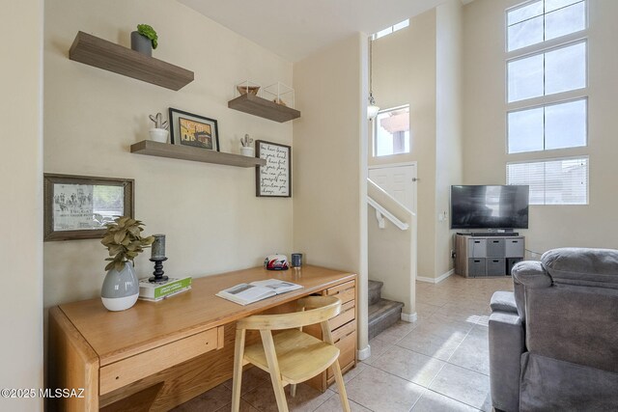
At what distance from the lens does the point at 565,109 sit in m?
5.11

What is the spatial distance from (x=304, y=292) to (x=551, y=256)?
50.7 inches

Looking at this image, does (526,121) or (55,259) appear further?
(526,121)

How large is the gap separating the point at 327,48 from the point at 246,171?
1.22 meters

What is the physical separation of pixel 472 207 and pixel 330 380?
15.4 ft

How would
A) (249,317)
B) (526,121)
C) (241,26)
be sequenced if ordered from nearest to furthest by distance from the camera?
(249,317)
(241,26)
(526,121)

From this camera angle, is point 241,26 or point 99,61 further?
point 241,26

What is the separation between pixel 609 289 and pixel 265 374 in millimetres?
2050

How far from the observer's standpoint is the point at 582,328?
1.32m

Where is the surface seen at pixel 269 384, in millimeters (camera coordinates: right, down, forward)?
(-271, 1239, 1977)

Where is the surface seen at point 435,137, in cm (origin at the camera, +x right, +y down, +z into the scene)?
(216, -117, 485)

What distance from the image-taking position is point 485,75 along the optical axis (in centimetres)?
582

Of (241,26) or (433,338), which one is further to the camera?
(433,338)

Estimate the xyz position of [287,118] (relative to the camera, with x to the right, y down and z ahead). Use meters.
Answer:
(-0.18, -0.75, 2.42)

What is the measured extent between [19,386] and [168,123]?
1407 mm

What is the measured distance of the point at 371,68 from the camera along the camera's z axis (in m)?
5.81

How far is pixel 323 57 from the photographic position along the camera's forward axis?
2.40 meters

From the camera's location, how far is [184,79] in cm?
172

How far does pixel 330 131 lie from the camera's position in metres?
2.35

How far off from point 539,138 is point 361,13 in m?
5.19

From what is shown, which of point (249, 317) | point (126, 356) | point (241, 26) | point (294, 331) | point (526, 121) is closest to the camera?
point (126, 356)

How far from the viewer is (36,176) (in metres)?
1.08

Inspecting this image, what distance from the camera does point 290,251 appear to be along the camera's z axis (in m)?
2.63
